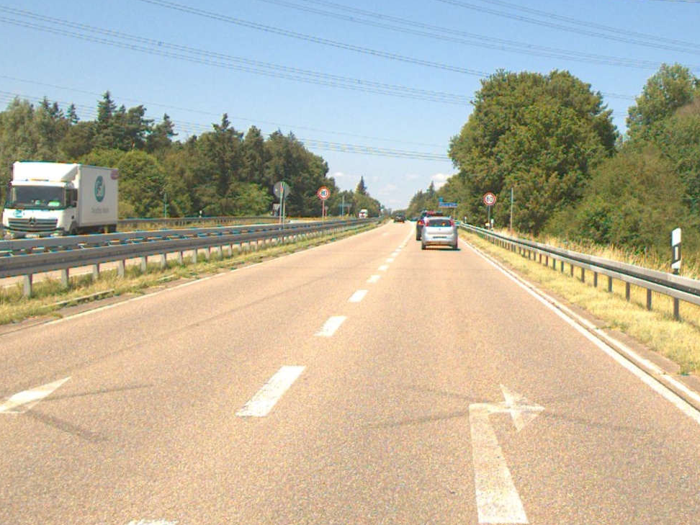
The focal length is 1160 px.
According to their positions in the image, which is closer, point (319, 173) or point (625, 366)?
point (625, 366)

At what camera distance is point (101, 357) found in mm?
12865

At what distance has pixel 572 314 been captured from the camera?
1878 cm

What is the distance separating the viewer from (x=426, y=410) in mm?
9354

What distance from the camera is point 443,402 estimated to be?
9.80 metres

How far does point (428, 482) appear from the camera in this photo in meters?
6.87

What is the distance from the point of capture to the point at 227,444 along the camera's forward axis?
26.4 ft

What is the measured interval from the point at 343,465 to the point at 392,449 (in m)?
0.56

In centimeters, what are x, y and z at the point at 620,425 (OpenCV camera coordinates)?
(203, 116, 863)

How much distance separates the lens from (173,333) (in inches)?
610

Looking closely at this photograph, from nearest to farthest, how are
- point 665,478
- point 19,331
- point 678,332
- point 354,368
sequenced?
point 665,478 < point 354,368 < point 678,332 < point 19,331

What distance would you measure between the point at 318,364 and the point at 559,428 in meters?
4.25

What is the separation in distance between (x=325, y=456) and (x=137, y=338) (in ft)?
25.0

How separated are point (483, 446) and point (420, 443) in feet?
1.42

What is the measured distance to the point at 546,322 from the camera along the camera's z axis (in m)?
17.1

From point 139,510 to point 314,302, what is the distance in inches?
564

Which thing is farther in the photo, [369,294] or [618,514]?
[369,294]

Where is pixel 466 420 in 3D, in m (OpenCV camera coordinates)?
(0.89, 1.15, 8.86)

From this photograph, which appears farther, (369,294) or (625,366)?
(369,294)

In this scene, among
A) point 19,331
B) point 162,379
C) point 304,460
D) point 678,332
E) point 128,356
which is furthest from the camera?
point 19,331

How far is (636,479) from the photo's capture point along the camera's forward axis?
6871 millimetres

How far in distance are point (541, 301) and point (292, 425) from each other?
1341 cm

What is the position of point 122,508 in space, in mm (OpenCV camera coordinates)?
(-1184, 1222, 6304)
